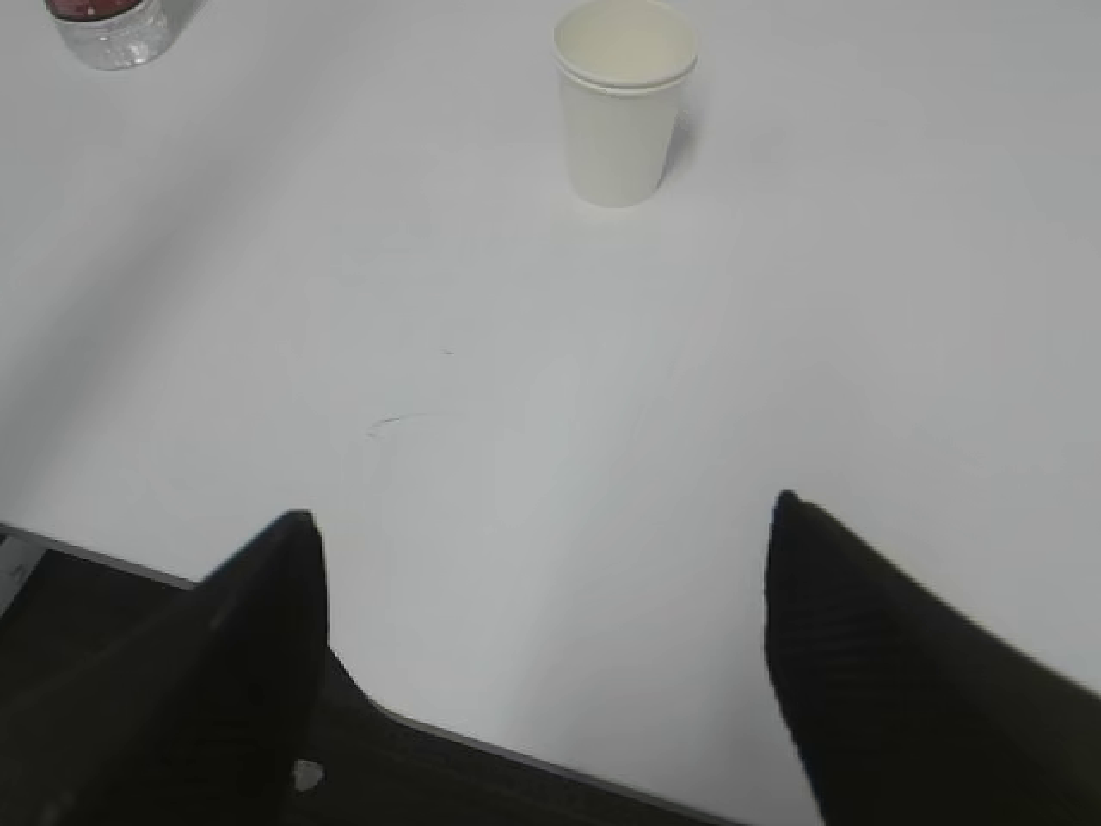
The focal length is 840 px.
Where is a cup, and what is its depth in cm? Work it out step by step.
Pixel: (623, 100)
Edges: (561, 104), (680, 104)
Span in the image = 680 − 561 = 119 px
Real span ≈ 6.2 cm
Distance from the camera = focal length × real span ÷ span in the image = 840 × 6.2 ÷ 119 = 43.8 cm
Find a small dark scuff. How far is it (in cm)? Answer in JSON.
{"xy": [382, 424], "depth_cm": 39.6}
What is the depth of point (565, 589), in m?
0.352
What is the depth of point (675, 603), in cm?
34.9
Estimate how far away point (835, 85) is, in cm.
54.0
